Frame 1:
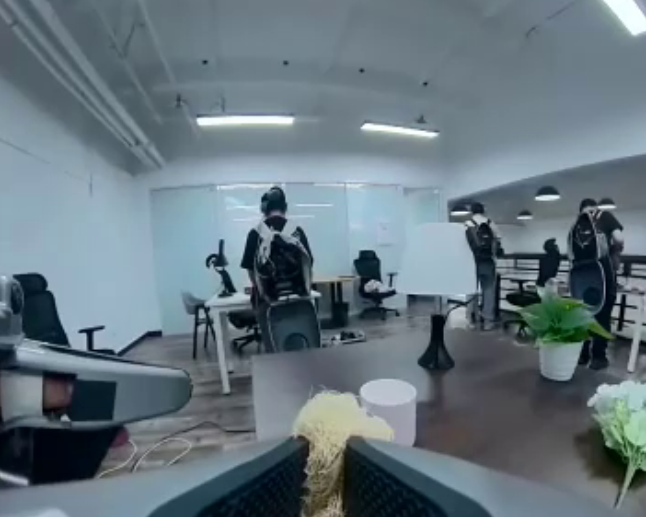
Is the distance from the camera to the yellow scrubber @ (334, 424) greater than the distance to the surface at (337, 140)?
no
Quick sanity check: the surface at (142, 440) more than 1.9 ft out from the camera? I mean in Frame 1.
yes
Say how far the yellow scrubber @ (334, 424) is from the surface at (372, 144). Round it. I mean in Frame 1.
18 ft
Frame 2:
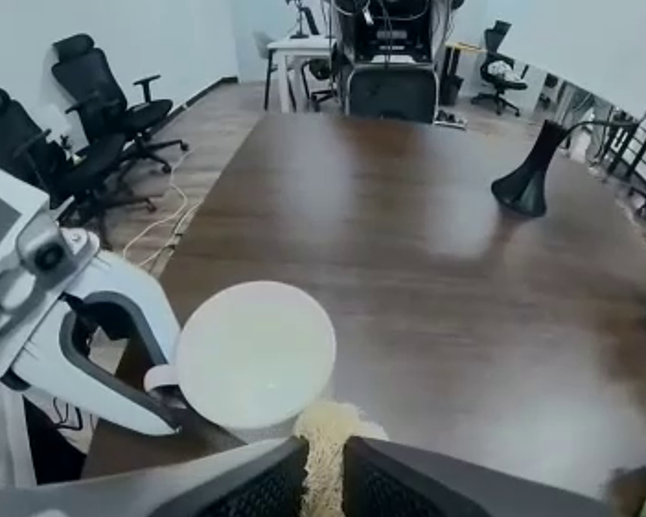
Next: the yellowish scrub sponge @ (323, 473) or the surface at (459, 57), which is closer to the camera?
The yellowish scrub sponge @ (323, 473) is closer to the camera.
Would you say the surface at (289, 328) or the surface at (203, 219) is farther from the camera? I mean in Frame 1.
I'd go with the surface at (203, 219).
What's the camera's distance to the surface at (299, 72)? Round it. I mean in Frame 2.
I'd say 8 ft.
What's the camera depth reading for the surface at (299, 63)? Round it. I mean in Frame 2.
It's about 8 ft away.
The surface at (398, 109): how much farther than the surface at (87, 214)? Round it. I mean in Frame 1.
6 ft farther.
